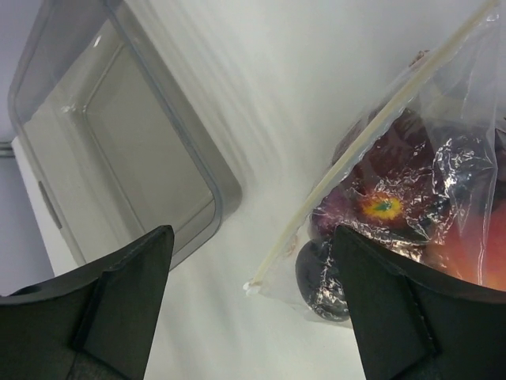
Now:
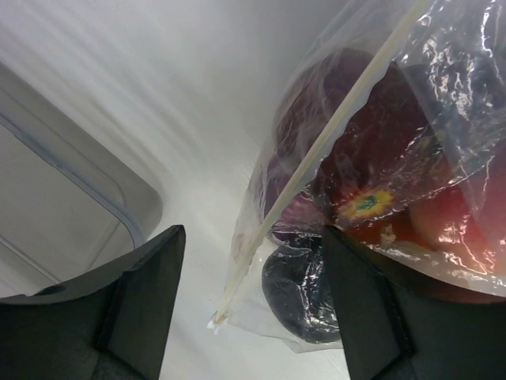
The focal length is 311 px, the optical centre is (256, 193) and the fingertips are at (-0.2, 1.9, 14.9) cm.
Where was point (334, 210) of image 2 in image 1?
[359, 204]
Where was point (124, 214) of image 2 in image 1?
[218, 193]
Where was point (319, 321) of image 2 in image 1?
[330, 293]
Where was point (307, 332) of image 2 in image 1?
[319, 304]
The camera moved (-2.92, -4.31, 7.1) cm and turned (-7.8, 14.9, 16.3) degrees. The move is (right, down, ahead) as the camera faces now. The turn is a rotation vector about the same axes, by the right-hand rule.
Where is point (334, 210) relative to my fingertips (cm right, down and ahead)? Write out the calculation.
Match in image 1: (359, 204)
Lens distortion: small
Without the rotation = (359, 204) rotated by (7.8, -14.9, -16.3) degrees = (269, 145)
Shift in x = 269 - 334 = -65 px
Pixels from centre = 269 - 256 = 13 px
Depth = (focal length · move right - pixels from centre · move ahead) / shift = (311 · (-2.92) - 13 · 7.1) / (-65) = (-908.12 - 92.3) / (-65) = -1000.42 / (-65) = 15.4 cm
Right of the camera = (x - centre x) · depth / focal length = (334 - 256) · 15.4 / 311 = 3.9 cm
Down from the camera = (y - centre y) · depth / focal length = (210 - 193) · 15.4 / 311 = 0.8 cm
From the fingertips = (right, down, depth) - fingertips = (3.9, 0.8, 15.4) - (-0.2, 1.9, 14.9) = (4.1, -1.1, 0.5) cm
Between the fingers? maybe
